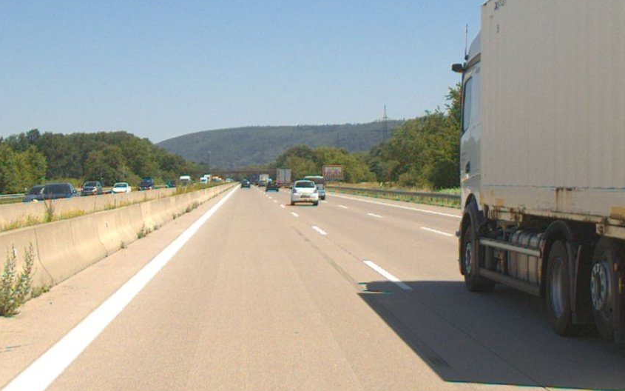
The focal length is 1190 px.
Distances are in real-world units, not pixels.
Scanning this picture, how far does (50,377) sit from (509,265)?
7.53 meters

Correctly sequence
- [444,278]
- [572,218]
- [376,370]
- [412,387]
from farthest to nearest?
[444,278] > [572,218] > [376,370] > [412,387]

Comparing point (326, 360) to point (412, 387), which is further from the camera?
point (326, 360)

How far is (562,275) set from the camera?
1275 centimetres

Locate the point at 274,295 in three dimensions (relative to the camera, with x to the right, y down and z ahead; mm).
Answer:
(-516, 1270, 15965)

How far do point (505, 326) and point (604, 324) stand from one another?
195 centimetres

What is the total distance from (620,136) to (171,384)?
4332mm

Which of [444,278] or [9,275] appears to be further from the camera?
[444,278]

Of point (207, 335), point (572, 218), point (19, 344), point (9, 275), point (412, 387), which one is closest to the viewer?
point (412, 387)

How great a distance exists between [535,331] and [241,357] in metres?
3.51

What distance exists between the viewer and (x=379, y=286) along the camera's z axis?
17.5 metres

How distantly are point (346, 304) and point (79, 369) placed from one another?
5.69 meters

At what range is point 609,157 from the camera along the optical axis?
1071cm

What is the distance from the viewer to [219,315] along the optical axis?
44.5 ft

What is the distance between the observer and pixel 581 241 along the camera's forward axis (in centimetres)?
1190

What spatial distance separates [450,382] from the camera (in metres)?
9.17

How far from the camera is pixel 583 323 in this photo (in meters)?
11.6

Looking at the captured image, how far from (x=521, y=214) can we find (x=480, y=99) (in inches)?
128

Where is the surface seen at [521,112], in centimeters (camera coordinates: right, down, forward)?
(246, -94, 1420)

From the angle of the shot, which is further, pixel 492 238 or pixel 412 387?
pixel 492 238

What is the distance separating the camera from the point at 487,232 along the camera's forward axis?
640 inches

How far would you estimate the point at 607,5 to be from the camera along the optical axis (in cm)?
1070

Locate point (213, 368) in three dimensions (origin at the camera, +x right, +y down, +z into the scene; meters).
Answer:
(-0.81, 1.35, 9.79)
